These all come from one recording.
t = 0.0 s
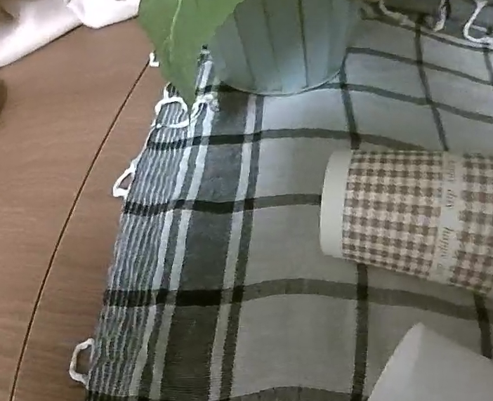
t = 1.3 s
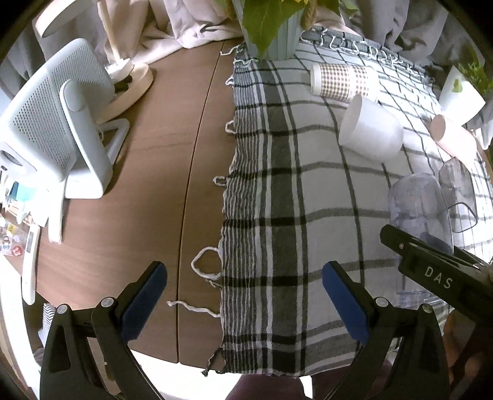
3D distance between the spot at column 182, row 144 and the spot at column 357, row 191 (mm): 211
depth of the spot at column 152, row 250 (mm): 175
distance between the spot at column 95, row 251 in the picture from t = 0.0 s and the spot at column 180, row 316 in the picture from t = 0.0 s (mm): 71
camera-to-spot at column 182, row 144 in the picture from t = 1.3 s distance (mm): 217
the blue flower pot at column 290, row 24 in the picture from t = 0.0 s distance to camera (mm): 239
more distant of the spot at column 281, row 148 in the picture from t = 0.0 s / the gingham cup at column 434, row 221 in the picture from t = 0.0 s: spot at column 281, row 148 in the picture from t = 0.0 s
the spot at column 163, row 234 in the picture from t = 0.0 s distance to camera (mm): 225
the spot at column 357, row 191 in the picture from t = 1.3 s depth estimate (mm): 177
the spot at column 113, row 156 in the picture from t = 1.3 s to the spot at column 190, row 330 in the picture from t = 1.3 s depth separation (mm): 62
